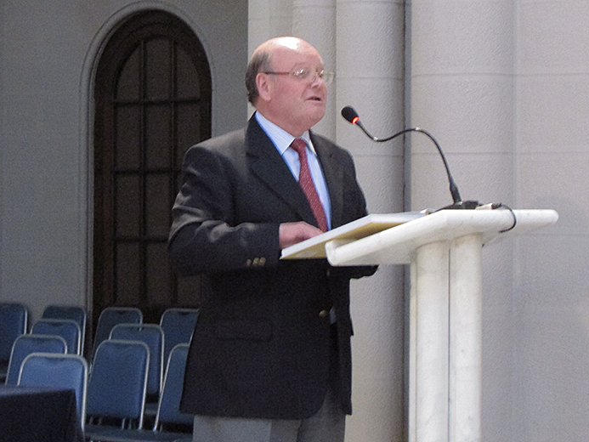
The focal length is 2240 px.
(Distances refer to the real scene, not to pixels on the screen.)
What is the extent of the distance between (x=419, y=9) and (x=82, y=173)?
10.2 meters

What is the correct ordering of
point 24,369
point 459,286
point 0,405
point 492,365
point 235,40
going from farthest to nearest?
point 235,40 → point 24,369 → point 492,365 → point 0,405 → point 459,286

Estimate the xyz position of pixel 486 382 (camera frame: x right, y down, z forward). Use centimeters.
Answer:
(67, 57, 783)

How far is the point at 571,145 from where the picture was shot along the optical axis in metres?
7.81

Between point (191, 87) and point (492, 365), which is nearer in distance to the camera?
point (492, 365)

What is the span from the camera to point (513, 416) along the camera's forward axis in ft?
26.1

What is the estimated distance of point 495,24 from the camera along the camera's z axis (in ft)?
25.8

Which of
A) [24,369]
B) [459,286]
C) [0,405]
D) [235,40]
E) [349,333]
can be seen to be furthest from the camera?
[235,40]

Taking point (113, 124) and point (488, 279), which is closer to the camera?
point (488, 279)

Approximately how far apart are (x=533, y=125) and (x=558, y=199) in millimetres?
293

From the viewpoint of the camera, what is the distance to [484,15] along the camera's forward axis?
25.6 ft

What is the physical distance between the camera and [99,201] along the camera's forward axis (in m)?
18.1

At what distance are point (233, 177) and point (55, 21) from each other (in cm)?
1360

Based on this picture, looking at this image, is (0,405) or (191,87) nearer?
(0,405)

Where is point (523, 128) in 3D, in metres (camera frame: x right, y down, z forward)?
(0.81, -0.33, 7.97)

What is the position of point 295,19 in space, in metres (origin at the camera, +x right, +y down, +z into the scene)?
(0.00, -0.78, 8.70)

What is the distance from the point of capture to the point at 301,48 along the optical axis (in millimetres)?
4789

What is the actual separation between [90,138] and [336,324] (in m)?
13.3

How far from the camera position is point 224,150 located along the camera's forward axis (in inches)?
186

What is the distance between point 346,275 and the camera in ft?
15.8

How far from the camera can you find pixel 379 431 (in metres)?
8.07

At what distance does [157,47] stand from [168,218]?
53.6 inches

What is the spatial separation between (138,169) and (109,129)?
44cm
